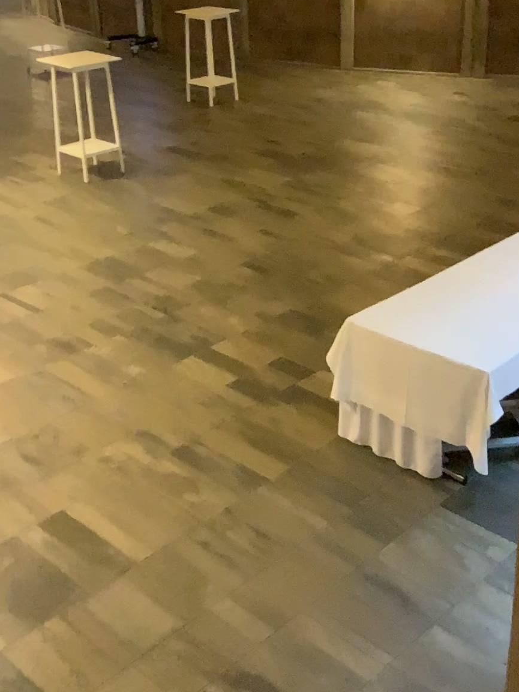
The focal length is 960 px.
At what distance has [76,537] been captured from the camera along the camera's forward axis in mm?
4615

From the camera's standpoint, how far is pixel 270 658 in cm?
389

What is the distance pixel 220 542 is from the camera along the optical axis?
15.0ft

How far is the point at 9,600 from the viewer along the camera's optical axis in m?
4.22

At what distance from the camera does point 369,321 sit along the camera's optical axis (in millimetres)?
4963

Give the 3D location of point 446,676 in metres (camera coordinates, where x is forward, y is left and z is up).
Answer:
(3.76, -0.72, -1.27)

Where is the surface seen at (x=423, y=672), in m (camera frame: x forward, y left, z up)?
(3.79, -0.64, -1.26)

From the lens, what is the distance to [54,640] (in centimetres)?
400

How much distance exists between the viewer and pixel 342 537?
4.57 metres

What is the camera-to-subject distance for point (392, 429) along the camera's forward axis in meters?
4.97

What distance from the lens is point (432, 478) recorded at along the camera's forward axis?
193 inches
